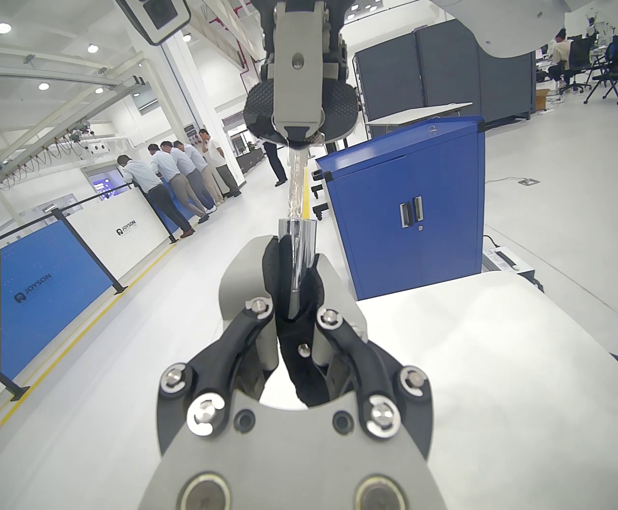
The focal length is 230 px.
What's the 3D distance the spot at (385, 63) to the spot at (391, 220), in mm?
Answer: About 3348 mm apart.
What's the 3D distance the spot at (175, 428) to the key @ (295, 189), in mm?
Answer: About 106 mm apart.
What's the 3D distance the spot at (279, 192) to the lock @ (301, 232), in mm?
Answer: About 4477 mm apart.
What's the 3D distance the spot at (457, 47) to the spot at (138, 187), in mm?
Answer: About 5019 mm apart.
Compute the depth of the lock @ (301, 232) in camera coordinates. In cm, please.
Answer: 11.4 cm or so.
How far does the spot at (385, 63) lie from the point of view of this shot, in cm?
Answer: Close to 302.6 cm.
